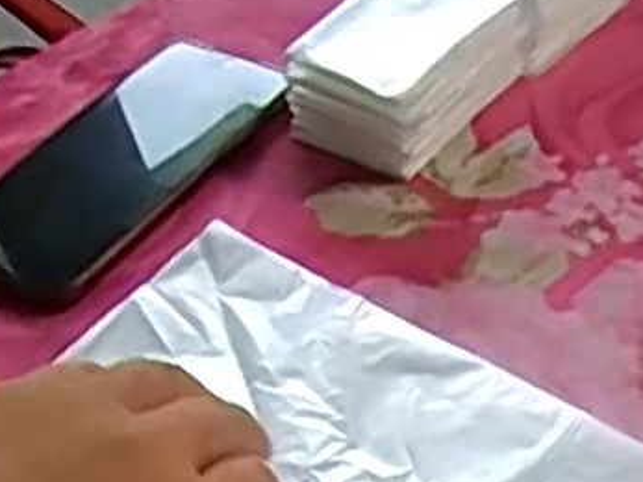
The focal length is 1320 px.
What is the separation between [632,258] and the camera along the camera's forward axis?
50.7 cm

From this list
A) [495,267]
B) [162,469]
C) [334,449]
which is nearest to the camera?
[162,469]

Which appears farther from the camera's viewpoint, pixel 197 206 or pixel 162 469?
pixel 197 206

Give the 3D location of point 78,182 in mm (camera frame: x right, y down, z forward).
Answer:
(-102, -25, 576)

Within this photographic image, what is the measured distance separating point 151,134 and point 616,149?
0.661 ft

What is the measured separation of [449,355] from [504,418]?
0.123ft

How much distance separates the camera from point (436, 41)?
53.5 centimetres

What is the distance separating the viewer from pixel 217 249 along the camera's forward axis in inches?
20.63

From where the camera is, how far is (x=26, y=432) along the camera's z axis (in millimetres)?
302

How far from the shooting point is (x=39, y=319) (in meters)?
0.519

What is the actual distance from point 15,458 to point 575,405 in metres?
0.224

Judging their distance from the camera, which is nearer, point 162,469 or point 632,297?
point 162,469

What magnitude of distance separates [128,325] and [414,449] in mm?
121

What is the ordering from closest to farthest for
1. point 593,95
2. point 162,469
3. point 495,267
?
point 162,469 < point 495,267 < point 593,95

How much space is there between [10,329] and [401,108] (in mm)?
172

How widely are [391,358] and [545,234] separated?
91 millimetres

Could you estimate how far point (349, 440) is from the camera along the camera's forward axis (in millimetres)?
454

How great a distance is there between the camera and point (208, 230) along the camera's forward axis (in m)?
0.529

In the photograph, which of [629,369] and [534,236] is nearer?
[629,369]

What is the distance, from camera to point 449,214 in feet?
1.758

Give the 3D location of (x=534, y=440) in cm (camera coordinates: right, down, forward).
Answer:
(7.2, 6.7, 44.2)

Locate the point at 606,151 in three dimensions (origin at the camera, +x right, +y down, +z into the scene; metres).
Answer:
(0.120, -0.038, 0.549)

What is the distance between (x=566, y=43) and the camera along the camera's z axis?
609 mm
